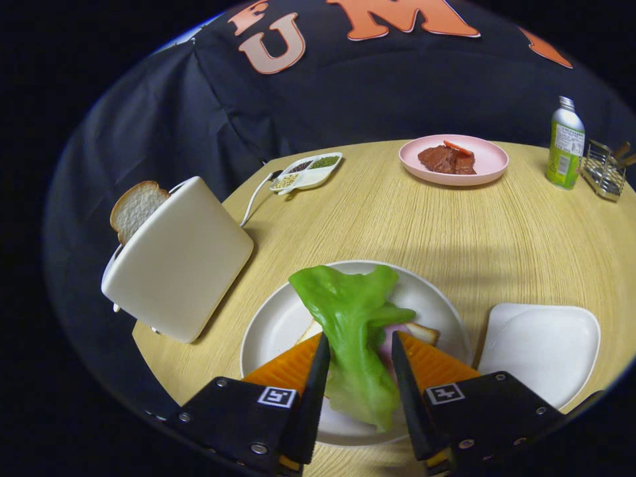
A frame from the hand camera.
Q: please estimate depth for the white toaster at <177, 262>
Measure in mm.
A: Approx. 230mm.
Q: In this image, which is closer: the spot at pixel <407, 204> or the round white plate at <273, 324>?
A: The round white plate at <273, 324>.
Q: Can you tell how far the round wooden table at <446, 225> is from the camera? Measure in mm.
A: Approx. 236mm.
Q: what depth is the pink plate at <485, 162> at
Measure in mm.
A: Approx. 282mm.
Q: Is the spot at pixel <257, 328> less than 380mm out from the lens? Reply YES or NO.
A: YES.
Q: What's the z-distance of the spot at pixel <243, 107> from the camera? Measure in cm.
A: Approx. 77.9cm.
